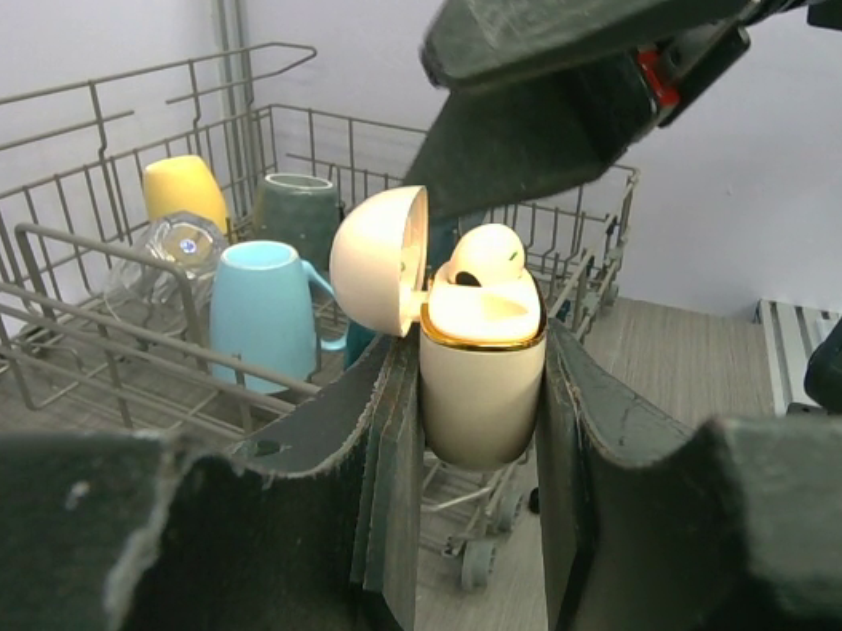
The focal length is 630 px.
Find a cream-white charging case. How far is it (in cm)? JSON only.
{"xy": [481, 333], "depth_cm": 10.4}
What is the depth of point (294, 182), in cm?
65.6
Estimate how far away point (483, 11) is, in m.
0.125
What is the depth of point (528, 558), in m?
0.422
